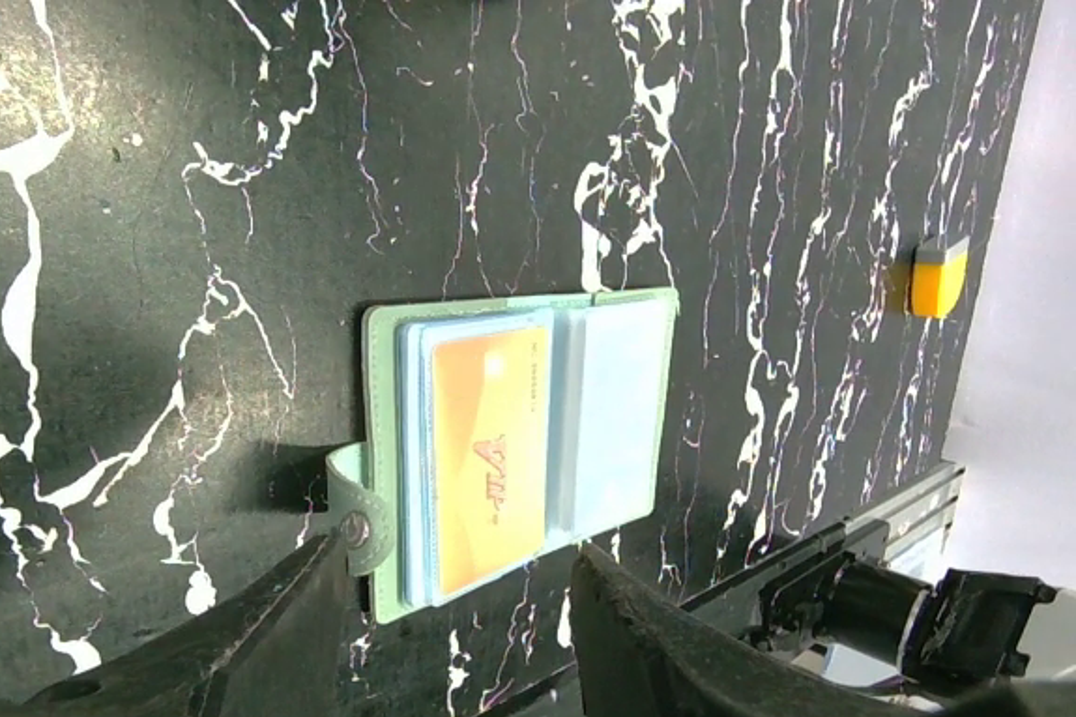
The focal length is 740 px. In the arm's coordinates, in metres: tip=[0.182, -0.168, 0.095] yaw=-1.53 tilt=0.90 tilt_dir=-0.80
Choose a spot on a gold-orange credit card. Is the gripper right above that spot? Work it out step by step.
Gold-orange credit card: pixel (487, 379)
Going straight down, the gripper lands at: (259, 454)
Gap right in the image ≈ 0.077 m
Gap up in the image ≈ 0.012 m
Image right, in the arm's axes = (cos(yaw), sin(yaw)) = (cos(-1.53), sin(-1.53)) = (0.041, -0.999)
Image up, in the arm's axes = (-sin(yaw), cos(yaw)) = (0.999, 0.041)
Move = gap right × image right + gap up × image up = 0.077 × (0.041, -0.999) + 0.012 × (0.999, 0.041) = (0.015, -0.076) m
Goal = tip + move = (0.182, -0.168) + (0.015, -0.076) = (0.197, -0.244) m
Distance to move = √(0.015² + (-0.076)²) = 0.077 m
Lined up (within 0.02 m)? 0.077 ≥ 0.02, so no
